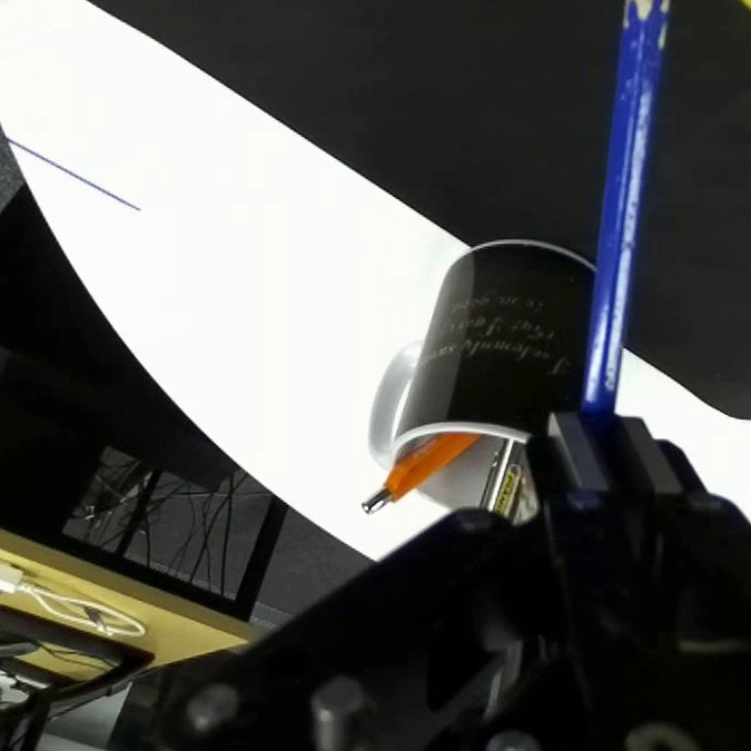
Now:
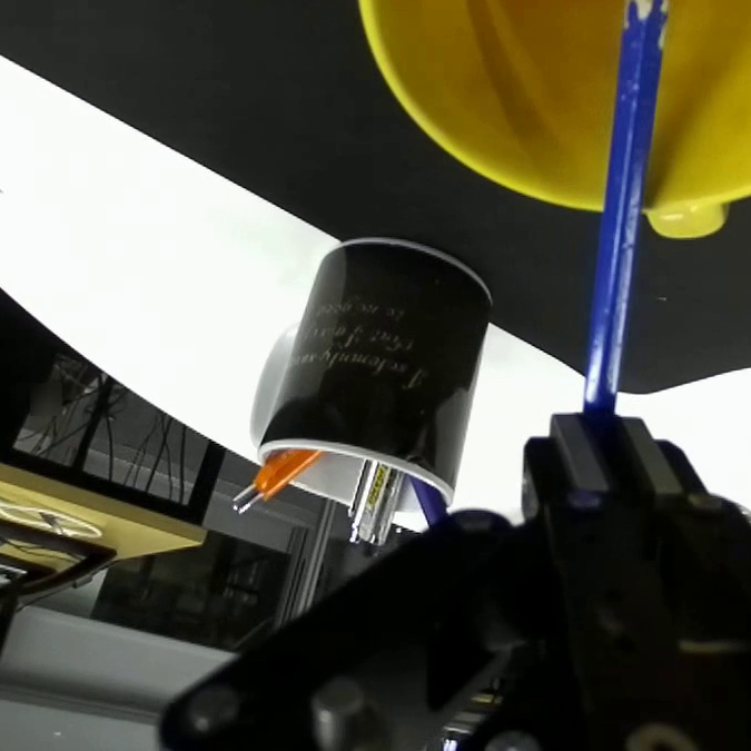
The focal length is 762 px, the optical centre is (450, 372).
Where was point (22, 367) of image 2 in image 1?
[74, 461]
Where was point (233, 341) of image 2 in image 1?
[334, 375]
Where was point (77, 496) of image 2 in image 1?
[124, 586]
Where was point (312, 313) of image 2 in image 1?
[443, 313]
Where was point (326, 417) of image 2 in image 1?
[472, 402]
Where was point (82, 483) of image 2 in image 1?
[130, 572]
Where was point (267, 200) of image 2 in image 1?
[404, 203]
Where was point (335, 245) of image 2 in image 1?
[465, 251]
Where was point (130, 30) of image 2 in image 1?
[308, 18]
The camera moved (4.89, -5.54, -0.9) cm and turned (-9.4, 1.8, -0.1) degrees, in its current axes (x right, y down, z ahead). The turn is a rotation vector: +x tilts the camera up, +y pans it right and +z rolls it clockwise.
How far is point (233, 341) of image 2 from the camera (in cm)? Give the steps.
In image 1: (334, 375)
Lens distortion: small
Without the rotation = (334, 375) rotated by (9.4, -1.8, 0.1) degrees = (308, 248)
Disparity in y = 248 - 341 = -93 px
Pixels from centre = 248 - 372 = -124 px
Depth = (focal length × move down - pixels from centre × move ahead) / disparity = (762 × (-5.54) - (-124) × (-0.9)) / (-93) = (-4221.48 - 111.6) / (-93) = -4333.08 / (-93) = 46.6 cm
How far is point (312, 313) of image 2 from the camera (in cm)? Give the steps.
In image 1: (443, 313)
Lens distortion: small
Without the rotation = (443, 313) rotated by (9.4, -1.8, 0.1) degrees = (419, 184)
Disparity in y = 184 - 313 = -129 px
Pixels from centre = 184 - 372 = -188 px
Depth = (focal length × move down - pixels from centre × move ahead) / disparity = (762 × (-5.54) - (-188) × (-0.9)) / (-129) = (-4221.48 - 169.2) / (-129) = -4390.68 / (-129) = 34.0 cm
